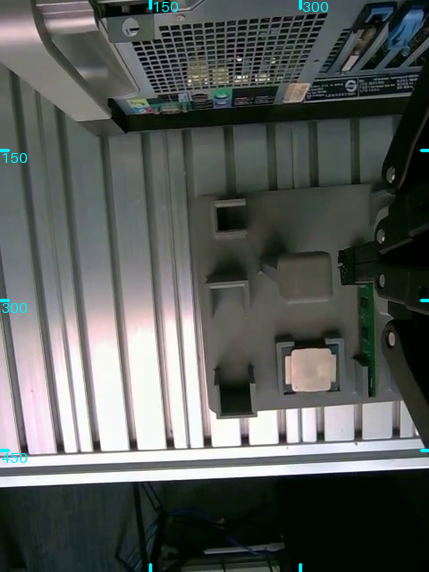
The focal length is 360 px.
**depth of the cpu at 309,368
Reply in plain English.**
0.340 meters, roughly.

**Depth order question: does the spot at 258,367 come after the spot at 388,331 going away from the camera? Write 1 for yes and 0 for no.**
1

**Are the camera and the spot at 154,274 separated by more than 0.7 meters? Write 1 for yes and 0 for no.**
0

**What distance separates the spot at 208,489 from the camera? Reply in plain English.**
It's 1.296 meters away.

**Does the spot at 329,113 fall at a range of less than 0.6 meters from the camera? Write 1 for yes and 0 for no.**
1

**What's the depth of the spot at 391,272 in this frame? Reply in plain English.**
It's roughly 0.104 meters from the lens.

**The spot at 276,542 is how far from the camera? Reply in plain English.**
Depth: 1.074 meters.

